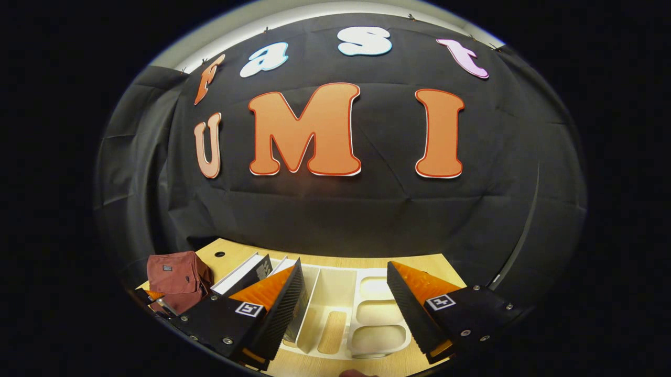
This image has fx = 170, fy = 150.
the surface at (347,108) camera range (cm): 39.8
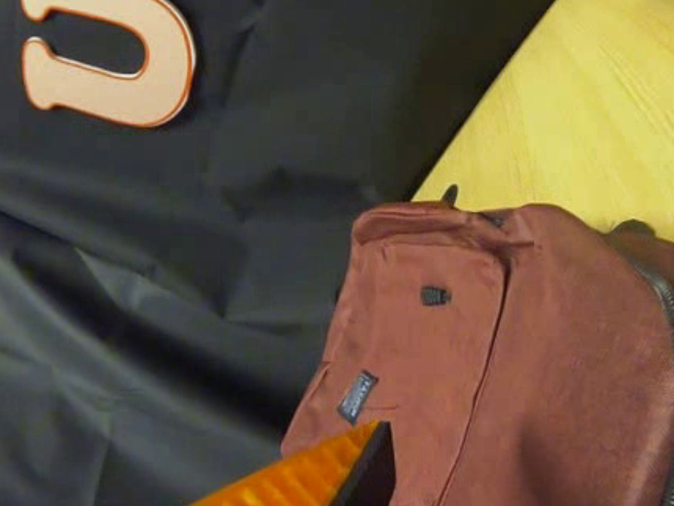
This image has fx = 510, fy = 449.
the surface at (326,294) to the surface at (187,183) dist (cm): 31.8
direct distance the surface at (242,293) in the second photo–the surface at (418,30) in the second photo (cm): 57.0
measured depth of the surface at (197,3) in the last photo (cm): 55.4
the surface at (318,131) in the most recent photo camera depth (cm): 72.0
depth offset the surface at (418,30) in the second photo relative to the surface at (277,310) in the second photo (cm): -29.8
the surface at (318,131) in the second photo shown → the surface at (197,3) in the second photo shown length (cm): 27.7
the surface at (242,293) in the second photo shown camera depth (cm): 89.0
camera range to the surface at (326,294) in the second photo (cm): 83.9
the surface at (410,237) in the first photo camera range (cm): 53.2
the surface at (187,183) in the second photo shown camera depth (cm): 83.6
